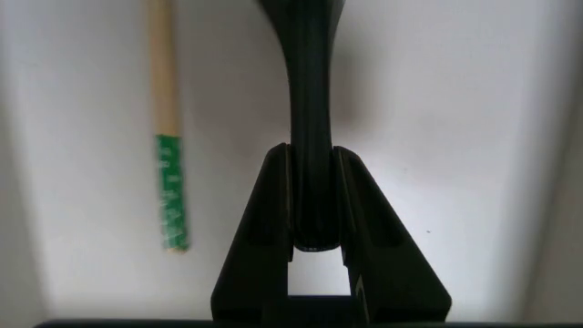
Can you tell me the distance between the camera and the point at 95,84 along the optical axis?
0.577ft

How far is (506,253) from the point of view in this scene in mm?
202

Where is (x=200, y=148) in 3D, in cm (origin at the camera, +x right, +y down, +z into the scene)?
(-5.6, -0.9, 18.6)

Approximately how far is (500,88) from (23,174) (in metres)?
0.297

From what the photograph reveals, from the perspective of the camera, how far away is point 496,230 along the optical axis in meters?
0.198

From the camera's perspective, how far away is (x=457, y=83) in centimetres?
17.6

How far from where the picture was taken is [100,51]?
0.563 ft

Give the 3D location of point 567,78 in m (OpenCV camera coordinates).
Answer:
(0.161, -0.049, 0.173)

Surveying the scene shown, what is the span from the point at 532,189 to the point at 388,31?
0.450ft

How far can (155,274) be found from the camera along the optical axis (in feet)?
0.676

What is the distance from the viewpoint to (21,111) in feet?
0.586

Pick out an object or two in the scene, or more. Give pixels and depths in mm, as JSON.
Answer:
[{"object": "chopsticks", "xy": [168, 137], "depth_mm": 182}]

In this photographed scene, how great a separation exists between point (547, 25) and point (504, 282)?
0.167 metres

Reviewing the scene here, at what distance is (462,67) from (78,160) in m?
0.241

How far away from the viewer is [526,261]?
0.661ft
